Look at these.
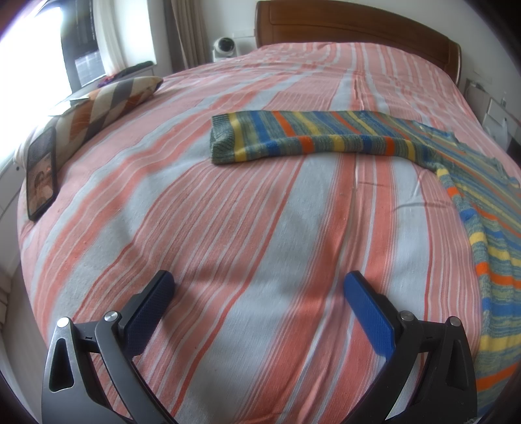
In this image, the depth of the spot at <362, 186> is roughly thirteen centimetres.
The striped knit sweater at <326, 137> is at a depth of sixteen centimetres.
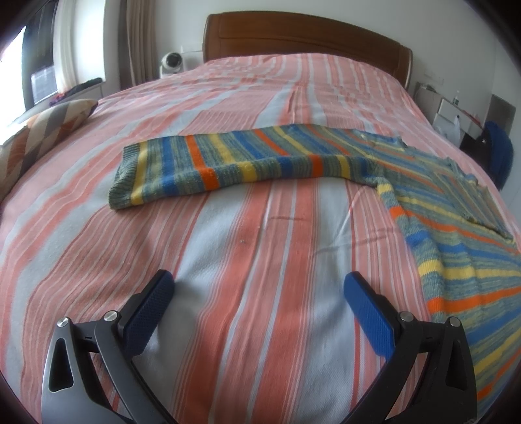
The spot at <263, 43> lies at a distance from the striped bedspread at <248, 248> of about one hundred seventy centimetres.
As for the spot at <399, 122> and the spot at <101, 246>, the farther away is the spot at <399, 122>.
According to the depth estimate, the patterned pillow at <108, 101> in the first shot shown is twenty-six centimetres from the camera.
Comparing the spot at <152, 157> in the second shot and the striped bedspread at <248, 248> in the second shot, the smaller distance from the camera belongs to the striped bedspread at <248, 248> in the second shot.
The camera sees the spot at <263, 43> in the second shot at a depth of one hundred thirteen centimetres.
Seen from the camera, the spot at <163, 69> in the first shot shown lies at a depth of one hundred forty-six centimetres.
